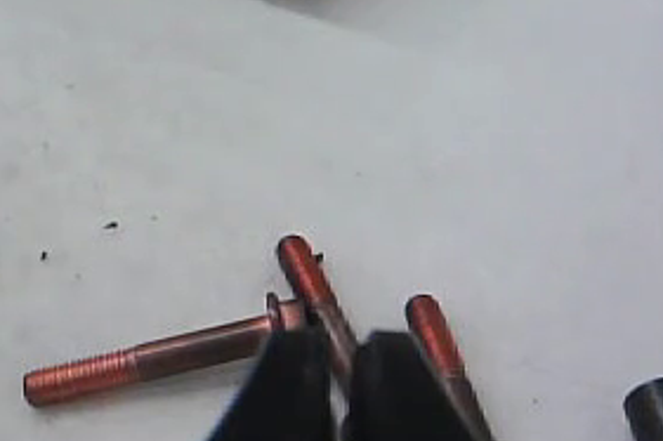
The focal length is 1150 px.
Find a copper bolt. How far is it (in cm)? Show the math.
Location: (237, 340)
Edges: (28, 400), (304, 310)
Size in pixels = sqrt((304 - 28)^2 + (400 - 310)^2) = 290 px
True size ≈ 7.4 cm
Depth = focal length * true size / size in pixels = 1150 * 7.4 / 290 = 29.3 cm
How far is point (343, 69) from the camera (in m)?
0.388
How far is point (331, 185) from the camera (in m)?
0.351
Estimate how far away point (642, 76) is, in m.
0.380
